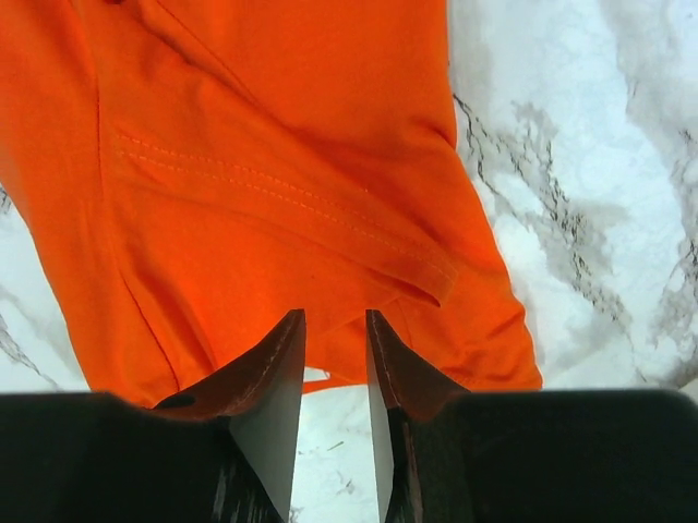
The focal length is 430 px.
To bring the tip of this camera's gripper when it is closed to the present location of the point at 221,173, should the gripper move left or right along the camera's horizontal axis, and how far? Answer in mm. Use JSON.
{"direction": "left", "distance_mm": 50}

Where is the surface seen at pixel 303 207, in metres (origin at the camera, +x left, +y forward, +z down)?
(0.021, 0.189, -0.025)

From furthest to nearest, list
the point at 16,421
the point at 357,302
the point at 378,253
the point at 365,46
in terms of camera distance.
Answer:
the point at 357,302, the point at 378,253, the point at 365,46, the point at 16,421

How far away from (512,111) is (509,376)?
0.127 metres

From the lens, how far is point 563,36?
0.164 m

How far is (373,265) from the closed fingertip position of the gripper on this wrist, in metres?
0.046

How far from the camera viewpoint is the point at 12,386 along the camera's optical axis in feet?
0.892

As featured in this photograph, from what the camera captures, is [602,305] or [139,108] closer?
[139,108]

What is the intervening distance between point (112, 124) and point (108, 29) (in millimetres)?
35

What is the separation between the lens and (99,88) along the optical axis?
6.65 inches

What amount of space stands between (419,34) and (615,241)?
0.131 meters

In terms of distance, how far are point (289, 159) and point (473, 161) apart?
0.264 feet

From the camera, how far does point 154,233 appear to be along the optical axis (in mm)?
206

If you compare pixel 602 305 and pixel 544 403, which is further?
pixel 602 305

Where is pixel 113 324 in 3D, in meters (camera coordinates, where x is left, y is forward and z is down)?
(0.122, 0.218, 0.031)

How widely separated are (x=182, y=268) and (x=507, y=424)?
20.5 cm

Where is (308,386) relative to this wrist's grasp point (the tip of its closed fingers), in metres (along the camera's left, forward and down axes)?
(0.019, 0.096, 0.050)

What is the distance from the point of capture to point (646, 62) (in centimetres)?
16.6

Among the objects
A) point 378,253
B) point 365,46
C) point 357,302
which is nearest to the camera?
point 365,46

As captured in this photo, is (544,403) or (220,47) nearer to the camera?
(544,403)

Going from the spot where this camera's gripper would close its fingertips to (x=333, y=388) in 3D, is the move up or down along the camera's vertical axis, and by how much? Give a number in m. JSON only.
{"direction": "down", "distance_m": 0.054}

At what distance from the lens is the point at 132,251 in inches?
8.12

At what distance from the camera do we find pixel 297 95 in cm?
17.5

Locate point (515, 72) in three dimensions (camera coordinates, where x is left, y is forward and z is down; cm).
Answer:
(-6.6, 17.1, -7.7)

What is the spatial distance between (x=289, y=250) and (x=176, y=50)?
9.5 centimetres

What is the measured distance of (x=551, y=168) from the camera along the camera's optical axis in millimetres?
187

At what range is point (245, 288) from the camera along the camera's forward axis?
21.3 cm
